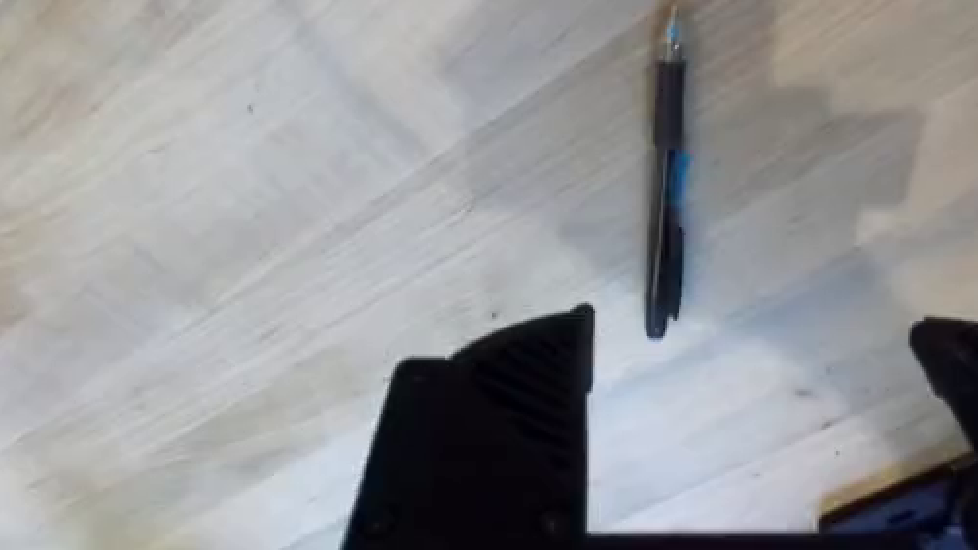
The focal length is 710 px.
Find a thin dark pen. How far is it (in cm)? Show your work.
Location: (663, 177)
Edge pixels: (661, 337), (676, 13)
Apparent size = √((676 - 661)² + (337 - 13)²) = 324 px
True size ≈ 13.9 cm
Depth = focal length · true size / apparent size = 710 · 13.9 / 324 = 30.5 cm
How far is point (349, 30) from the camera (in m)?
0.269
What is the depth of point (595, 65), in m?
0.276
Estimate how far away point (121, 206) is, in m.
0.302
